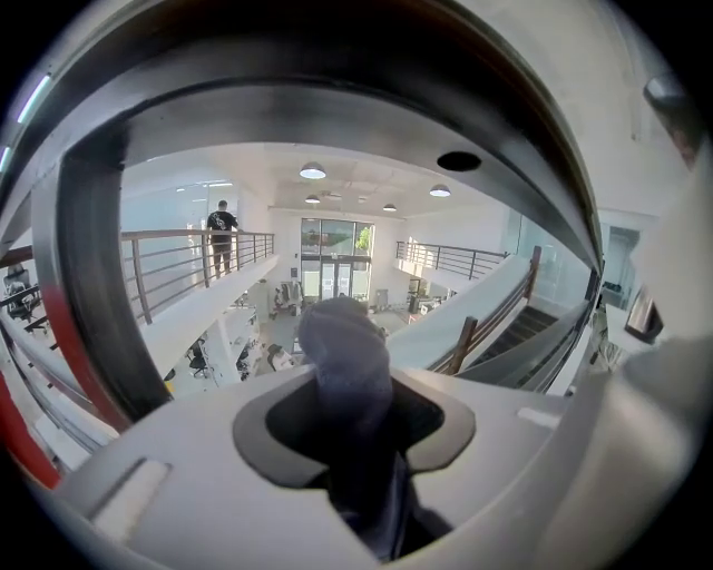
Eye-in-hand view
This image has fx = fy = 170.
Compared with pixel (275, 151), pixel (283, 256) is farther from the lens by 245 centimeters.
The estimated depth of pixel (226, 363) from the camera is 188 centimeters.
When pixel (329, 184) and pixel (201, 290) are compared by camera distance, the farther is pixel (329, 184).
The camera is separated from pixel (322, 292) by 632 centimeters.
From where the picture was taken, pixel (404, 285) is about 702 centimeters away.
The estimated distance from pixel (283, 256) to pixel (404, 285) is 494 centimeters.
